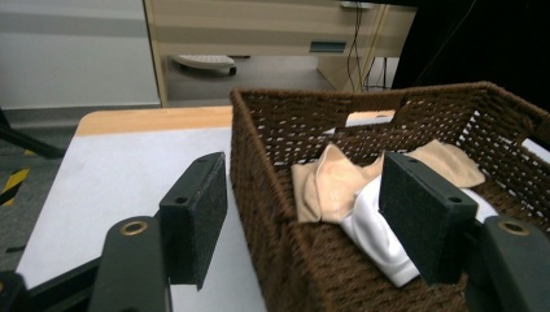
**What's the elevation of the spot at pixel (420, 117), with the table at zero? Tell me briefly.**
Its height is 7.8 centimetres.

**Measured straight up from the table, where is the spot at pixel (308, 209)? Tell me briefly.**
It's 2.5 centimetres up.

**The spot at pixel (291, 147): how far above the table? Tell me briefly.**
It's 4.7 centimetres up.

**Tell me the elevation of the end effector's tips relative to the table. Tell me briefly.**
The tips are 18.8 centimetres up.

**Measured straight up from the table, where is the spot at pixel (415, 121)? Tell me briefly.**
It's 7.2 centimetres up.

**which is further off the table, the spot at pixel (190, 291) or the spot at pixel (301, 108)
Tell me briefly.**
The spot at pixel (301, 108) is higher.

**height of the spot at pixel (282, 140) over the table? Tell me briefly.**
Its height is 5.8 centimetres.

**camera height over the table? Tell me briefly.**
It's 26.4 centimetres up.

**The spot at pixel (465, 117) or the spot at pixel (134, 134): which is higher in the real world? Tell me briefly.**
The spot at pixel (465, 117) is higher.

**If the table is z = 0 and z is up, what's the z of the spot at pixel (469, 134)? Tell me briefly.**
It's 5.1 centimetres up.

